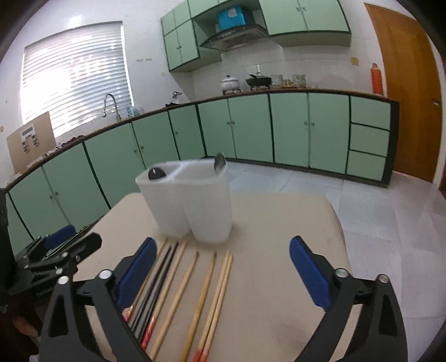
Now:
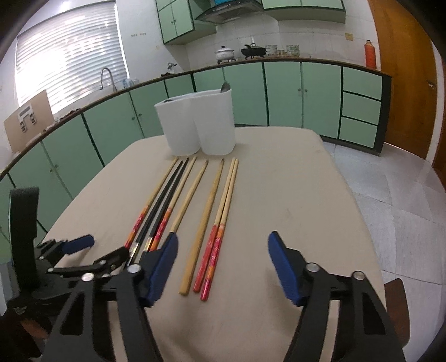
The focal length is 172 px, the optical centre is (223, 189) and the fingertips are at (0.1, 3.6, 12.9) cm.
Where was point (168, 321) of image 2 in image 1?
out of view
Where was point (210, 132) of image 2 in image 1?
[201, 219]
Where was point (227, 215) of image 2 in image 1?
[211, 340]
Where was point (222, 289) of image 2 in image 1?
out of view
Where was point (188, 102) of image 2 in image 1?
[177, 188]
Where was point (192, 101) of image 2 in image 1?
[181, 188]
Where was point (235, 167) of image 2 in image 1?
[228, 269]
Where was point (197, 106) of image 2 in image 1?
[186, 192]
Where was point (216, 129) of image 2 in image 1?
[208, 216]
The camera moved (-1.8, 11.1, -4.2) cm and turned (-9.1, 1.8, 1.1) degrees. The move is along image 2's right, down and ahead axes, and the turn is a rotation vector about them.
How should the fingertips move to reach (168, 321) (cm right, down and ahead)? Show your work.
Same point in image 1: out of view, so can't triangulate
Depth ≈ 10.9 cm
Right of the camera ≈ -4.6 cm
Down from the camera ≈ 11.2 cm
Offset = (right, down, depth) − fingertips = (-4.6, 11.2, 10.9) − (0.1, 3.6, 12.9) = (-4.7, 7.6, -2.0) cm
Would the fingertips close on that exact spot? no
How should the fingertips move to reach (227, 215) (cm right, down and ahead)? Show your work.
Same point in image 1: (211, 340)
Lens distortion: too large to triangulate
Depth ≈ 19.9 cm
Right of the camera = (x − centre x) × depth ÷ focal length = (227 − 223) × 19.9 ÷ 172 = 0.5 cm
Down from the camera = (y − centre y) × depth ÷ focal length = (215 − 189) × 19.9 ÷ 172 = 3.0 cm
Offset = (right, down, depth) − fingertips = (0.5, 3.0, 19.9) − (0.1, 3.6, 12.9) = (0.4, -0.6, 7.0) cm
Would the fingertips close on that exact spot? no
